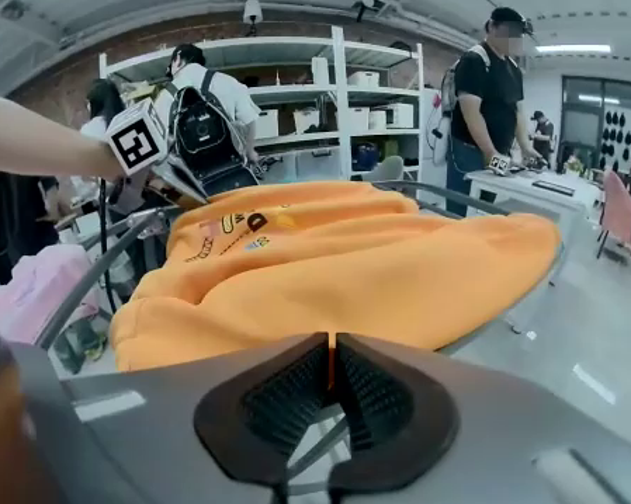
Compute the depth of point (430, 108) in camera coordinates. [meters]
1.88 m
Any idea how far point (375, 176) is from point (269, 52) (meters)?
1.53 m
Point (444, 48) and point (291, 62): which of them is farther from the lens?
point (444, 48)
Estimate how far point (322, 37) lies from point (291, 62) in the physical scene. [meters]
0.53 m
